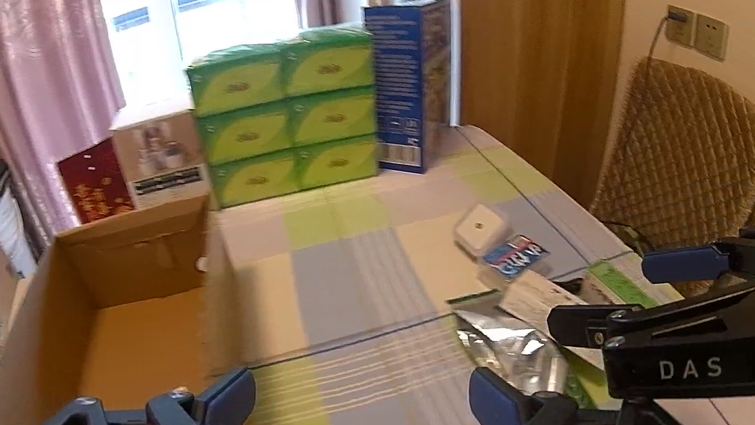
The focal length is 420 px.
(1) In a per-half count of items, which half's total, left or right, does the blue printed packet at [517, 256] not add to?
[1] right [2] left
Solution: 2
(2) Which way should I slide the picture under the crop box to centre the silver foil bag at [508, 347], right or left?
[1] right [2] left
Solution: 2
